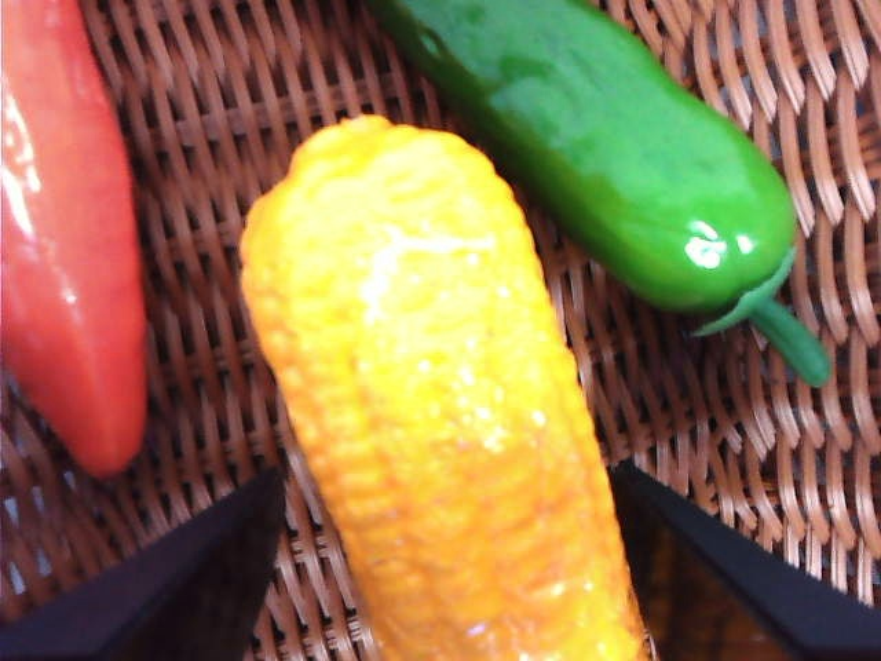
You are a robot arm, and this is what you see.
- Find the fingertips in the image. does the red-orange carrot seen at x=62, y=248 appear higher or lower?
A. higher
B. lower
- A
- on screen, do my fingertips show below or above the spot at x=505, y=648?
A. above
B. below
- A
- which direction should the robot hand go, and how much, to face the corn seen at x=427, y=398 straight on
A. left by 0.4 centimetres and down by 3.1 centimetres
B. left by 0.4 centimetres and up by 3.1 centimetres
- B
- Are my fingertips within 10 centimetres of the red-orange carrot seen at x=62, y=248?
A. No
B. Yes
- B
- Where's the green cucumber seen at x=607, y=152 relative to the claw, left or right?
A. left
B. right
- B
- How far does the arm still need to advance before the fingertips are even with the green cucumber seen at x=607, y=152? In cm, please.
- 0.6 centimetres.
